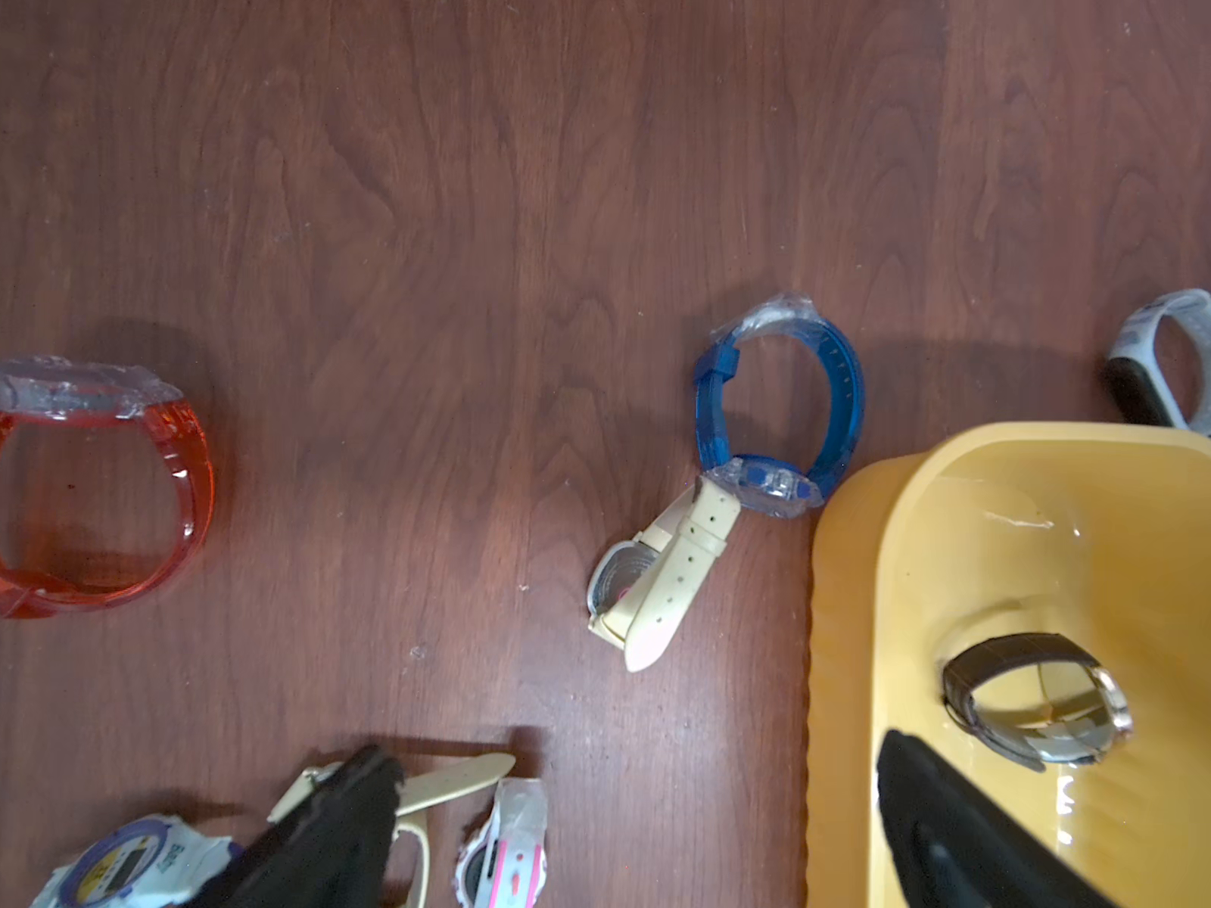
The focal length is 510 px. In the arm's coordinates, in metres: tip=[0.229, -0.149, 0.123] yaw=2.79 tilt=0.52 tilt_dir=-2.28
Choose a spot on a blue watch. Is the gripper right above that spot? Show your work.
Blue watch: pixel (769, 483)
Where the gripper would land: (593, 603)
Gap right in the picture ≈ 0.061 m
Gap up in the picture ≈ 0.045 m
Picture right, in the arm's axes = (cos(yaw), sin(yaw)) = (cos(2.79), sin(2.79)) = (-0.939, 0.344)
Picture up, in the arm's axes = (-sin(yaw), cos(yaw)) = (-0.344, -0.939)
Move = gap right × picture right + gap up × picture up = 0.061 × (-0.939, 0.344) + 0.045 × (-0.344, -0.939) = (-0.073, -0.021) m
New position = tip + move = (0.229, -0.149) + (-0.073, -0.021) = (0.156, -0.170) m
Length of the move = √((-0.073)² + (-0.021)²) = 0.076 m
Lined up (within 0.02 m)? 0.076 ≥ 0.02, so no
